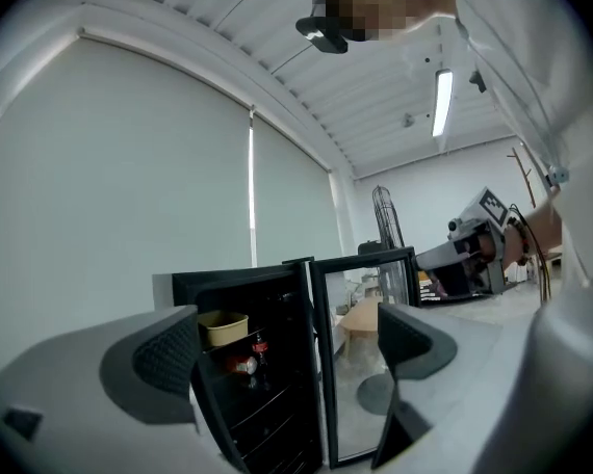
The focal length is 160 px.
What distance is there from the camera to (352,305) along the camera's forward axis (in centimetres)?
48.2

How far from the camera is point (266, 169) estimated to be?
4.428 feet

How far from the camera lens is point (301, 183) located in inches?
70.61

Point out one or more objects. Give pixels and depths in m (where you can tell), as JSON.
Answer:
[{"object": "small black fridge", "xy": [266, 404]}, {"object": "tan bowl-like container", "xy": [222, 326]}, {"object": "cola bottle", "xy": [258, 349], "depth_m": 0.489}]

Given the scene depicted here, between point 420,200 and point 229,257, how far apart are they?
3300 millimetres

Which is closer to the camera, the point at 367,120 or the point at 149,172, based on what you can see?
the point at 149,172

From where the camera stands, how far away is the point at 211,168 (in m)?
0.907

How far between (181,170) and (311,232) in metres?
1.386

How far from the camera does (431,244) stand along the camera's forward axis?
238.5 centimetres

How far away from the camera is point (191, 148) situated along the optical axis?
80.0 centimetres

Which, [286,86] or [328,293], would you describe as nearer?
[328,293]

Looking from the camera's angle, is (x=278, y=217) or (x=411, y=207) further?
(x=411, y=207)

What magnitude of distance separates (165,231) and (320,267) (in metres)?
0.768

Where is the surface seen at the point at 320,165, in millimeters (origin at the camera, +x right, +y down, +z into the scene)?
(406, -1163, 2410)

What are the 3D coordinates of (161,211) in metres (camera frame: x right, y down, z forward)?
(-0.688, -0.127, 0.642)

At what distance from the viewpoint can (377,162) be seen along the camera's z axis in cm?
285.4

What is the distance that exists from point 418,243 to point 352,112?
248.7 cm

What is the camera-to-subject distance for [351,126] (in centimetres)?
199.4
